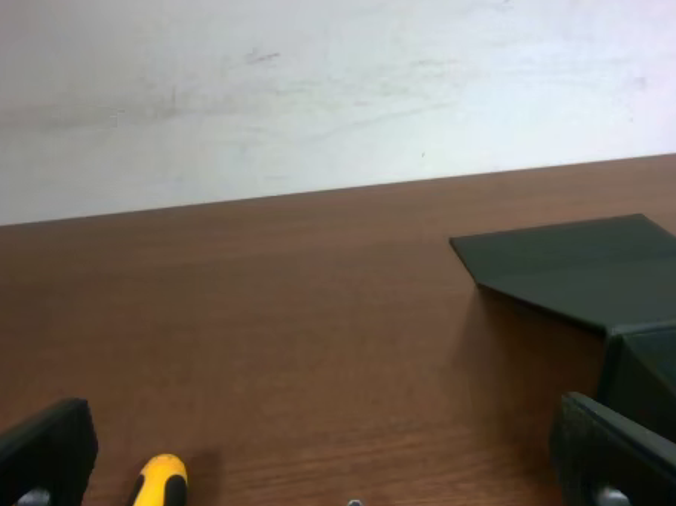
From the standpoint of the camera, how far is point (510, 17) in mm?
555

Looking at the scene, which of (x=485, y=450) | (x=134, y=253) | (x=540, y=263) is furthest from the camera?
(x=134, y=253)

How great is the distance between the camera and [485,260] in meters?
0.46

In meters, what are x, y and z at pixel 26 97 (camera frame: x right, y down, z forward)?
(-0.363, -0.181, 0.545)

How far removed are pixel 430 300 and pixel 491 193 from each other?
238mm

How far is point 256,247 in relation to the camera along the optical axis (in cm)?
51.7

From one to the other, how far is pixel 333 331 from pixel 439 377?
0.302 ft

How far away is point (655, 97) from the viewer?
2.027ft

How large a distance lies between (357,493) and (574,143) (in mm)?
557

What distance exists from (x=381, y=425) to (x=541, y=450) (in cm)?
9.3

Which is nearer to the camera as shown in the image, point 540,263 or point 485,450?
point 485,450

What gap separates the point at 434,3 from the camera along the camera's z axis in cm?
54.0

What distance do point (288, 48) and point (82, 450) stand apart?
1.751 ft

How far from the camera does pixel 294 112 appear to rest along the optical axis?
1.923ft

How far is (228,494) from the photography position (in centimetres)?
26.7

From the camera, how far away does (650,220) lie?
0.50m

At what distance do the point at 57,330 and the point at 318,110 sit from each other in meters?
0.37

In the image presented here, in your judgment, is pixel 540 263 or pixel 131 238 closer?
pixel 540 263

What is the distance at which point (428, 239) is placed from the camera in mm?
503

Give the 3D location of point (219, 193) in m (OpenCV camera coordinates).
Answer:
(-0.156, -0.078, 0.628)

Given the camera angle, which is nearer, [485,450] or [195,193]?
[485,450]

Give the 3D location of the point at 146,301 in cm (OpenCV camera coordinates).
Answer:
(-17.7, 4.5, 44.0)

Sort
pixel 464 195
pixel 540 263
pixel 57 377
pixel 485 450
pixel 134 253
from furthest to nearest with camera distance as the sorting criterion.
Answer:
pixel 464 195 > pixel 134 253 > pixel 540 263 > pixel 57 377 > pixel 485 450
